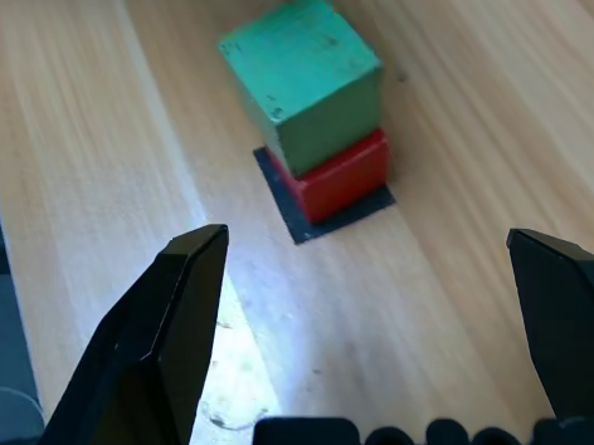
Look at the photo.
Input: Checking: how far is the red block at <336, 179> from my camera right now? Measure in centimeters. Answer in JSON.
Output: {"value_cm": 19.9}
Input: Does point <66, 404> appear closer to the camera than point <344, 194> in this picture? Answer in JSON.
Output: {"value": true}
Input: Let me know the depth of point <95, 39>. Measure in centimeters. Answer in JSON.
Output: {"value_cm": 28.3}
